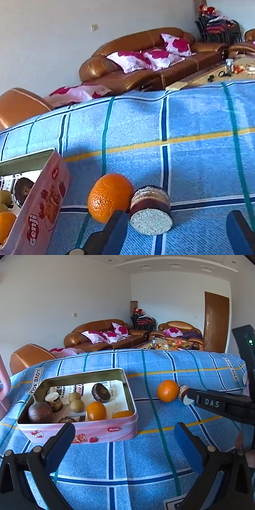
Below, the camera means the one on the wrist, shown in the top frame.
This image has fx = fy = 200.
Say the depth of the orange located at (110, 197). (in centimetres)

Roughly 16.1 centimetres from the viewpoint.

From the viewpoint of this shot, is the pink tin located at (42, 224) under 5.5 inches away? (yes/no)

no

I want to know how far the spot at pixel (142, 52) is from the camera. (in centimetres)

Maybe 248.9 centimetres.

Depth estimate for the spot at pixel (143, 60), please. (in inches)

It's roughly 87.1 inches from the lens.

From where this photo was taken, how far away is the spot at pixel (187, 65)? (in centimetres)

About 229.2 centimetres.

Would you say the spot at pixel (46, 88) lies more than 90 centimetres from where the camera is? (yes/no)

yes

